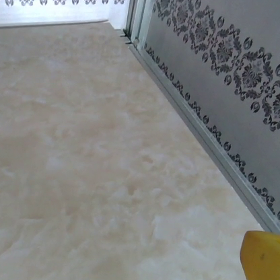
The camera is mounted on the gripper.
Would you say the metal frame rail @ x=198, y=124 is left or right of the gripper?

right

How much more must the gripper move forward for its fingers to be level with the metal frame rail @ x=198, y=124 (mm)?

326

